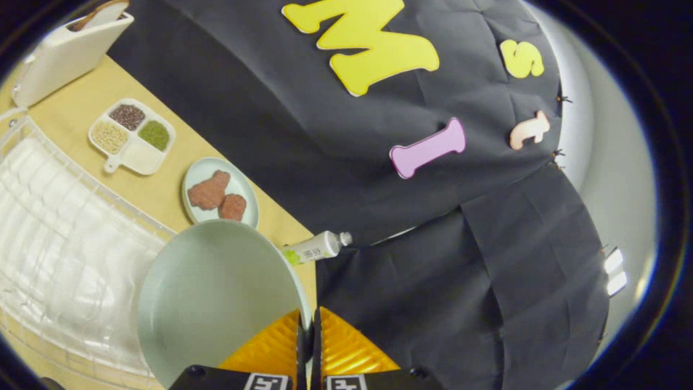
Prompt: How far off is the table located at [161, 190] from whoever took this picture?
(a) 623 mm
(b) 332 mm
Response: (b) 332 mm

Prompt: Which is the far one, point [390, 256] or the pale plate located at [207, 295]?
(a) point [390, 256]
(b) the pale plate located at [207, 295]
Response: (a) point [390, 256]

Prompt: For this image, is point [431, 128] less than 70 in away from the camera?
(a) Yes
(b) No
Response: (a) Yes

